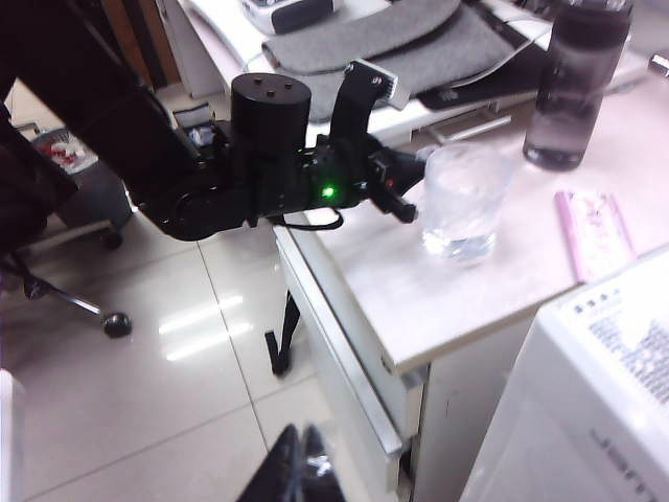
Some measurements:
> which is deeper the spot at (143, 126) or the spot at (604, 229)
The spot at (604, 229).
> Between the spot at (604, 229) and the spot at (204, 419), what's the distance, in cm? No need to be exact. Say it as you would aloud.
One hundred one centimetres.
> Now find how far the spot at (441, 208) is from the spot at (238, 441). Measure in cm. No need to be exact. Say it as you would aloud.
Ninety-one centimetres.
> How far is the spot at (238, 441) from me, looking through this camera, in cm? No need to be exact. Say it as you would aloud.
One hundred thirteen centimetres.
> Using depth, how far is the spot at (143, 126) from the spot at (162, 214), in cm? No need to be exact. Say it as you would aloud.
Six centimetres.
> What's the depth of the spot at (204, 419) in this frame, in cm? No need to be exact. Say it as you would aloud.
One hundred eighteen centimetres.
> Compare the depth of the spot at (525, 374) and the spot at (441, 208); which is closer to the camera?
The spot at (525, 374).
